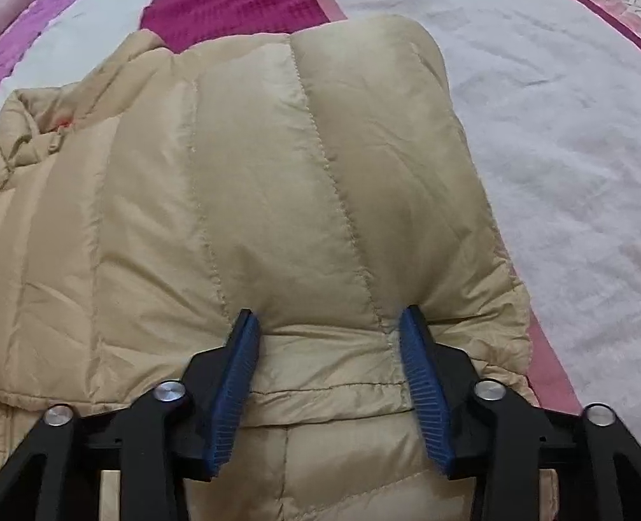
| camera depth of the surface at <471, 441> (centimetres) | 7 |
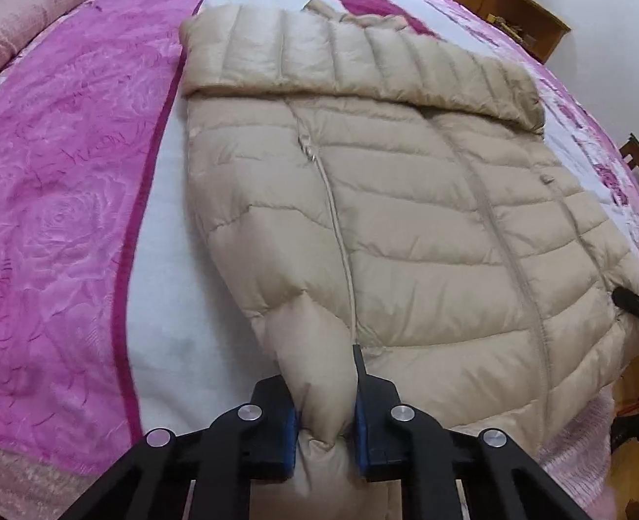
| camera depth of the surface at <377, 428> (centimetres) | 7 |
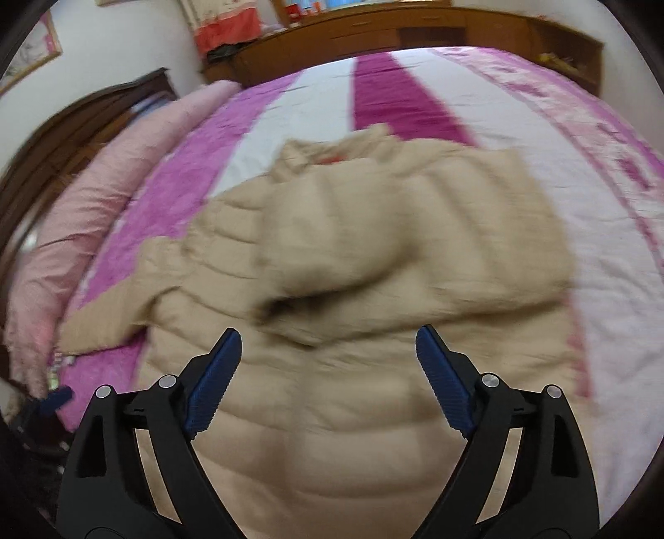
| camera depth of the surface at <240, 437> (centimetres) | 15 |
